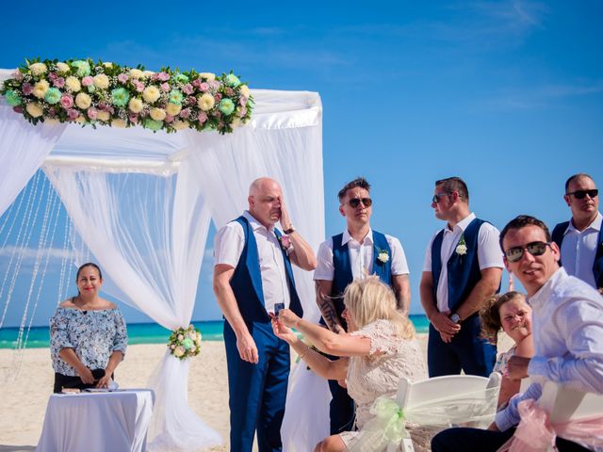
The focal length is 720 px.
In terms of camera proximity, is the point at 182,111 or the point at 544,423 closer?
the point at 544,423

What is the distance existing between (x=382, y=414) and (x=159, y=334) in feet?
107

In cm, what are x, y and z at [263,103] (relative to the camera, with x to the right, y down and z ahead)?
(-28, -90, 523)

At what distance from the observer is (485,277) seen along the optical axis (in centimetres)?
437

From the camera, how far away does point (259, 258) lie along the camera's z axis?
163 inches

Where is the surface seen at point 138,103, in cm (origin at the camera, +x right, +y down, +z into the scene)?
(-109, -82, 477)

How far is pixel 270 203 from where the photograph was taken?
424 cm

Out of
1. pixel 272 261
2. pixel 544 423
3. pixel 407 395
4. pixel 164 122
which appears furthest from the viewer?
pixel 164 122

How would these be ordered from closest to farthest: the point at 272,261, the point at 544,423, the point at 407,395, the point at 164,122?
the point at 544,423, the point at 407,395, the point at 272,261, the point at 164,122

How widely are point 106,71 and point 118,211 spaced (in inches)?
64.7

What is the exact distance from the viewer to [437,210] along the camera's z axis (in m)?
4.56

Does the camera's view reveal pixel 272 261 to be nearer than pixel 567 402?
No

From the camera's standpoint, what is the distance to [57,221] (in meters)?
6.18

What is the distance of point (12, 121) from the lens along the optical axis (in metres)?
4.54

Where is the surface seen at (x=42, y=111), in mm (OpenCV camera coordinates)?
(-1637, -724, 4539)

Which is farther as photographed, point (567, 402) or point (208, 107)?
point (208, 107)

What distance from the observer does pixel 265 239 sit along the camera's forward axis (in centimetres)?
421

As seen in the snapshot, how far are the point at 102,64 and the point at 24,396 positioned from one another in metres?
7.40

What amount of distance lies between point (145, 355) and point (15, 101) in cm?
1549

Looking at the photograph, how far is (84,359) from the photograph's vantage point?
5.07 m

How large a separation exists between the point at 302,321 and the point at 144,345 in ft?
74.8

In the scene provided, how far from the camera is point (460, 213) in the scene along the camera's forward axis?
4535 millimetres

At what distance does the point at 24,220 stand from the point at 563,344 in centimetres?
492
